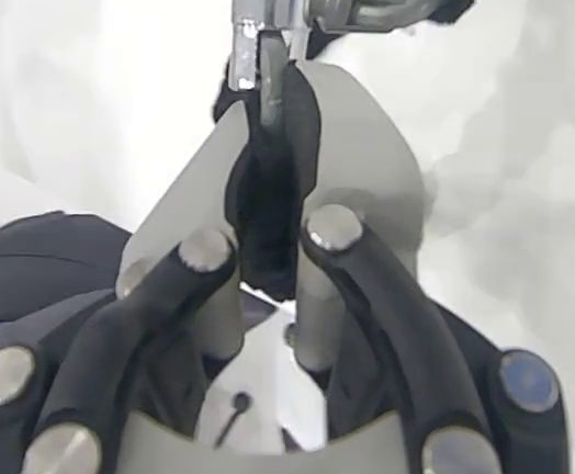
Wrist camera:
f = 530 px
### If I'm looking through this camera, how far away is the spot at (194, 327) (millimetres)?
86 millimetres from the camera.

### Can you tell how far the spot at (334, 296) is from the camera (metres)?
I'd estimate 0.087 metres.

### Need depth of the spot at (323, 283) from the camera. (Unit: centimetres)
Maybe 8.7 centimetres.

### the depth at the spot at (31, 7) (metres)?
0.365 metres.

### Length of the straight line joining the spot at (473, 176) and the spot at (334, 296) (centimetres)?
They're about 16.0 centimetres apart.

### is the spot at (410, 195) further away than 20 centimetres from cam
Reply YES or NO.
NO.

